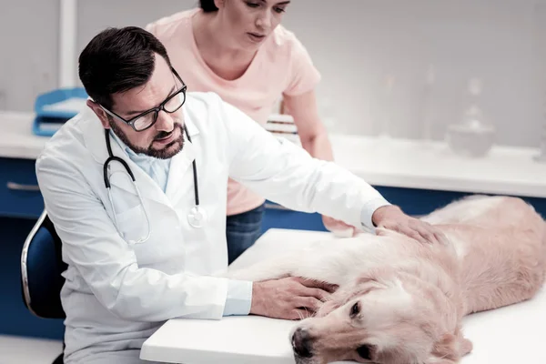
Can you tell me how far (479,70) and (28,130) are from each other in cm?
196

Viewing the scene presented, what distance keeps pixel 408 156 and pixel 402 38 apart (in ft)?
1.84

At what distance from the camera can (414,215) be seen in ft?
9.54

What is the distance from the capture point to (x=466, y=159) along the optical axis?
317cm

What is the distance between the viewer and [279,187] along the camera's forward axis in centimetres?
206

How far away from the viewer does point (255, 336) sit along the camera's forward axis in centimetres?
150

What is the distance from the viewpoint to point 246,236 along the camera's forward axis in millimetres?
2510

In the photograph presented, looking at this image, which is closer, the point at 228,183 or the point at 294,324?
the point at 294,324

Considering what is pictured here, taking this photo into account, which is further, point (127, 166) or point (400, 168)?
point (400, 168)

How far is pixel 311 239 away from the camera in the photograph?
2.22m

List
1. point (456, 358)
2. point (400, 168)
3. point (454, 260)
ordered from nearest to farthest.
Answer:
point (456, 358)
point (454, 260)
point (400, 168)

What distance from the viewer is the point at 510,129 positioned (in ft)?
11.2

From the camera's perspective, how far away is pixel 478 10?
10.9 ft

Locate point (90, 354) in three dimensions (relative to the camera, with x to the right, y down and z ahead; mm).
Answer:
(-428, 405, 1804)

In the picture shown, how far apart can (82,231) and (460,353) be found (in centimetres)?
85

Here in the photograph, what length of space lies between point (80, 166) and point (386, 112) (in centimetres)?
196

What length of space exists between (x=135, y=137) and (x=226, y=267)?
482 millimetres

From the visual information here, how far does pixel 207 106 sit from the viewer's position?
207 centimetres

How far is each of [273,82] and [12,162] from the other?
1.15 metres

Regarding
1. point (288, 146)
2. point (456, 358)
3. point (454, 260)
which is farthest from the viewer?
point (288, 146)

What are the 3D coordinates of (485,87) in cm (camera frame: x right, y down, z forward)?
(94, -42, 340)

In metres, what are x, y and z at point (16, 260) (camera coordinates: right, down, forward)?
(-1.12, 0.34, 3.35)

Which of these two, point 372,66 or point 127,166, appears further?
point 372,66
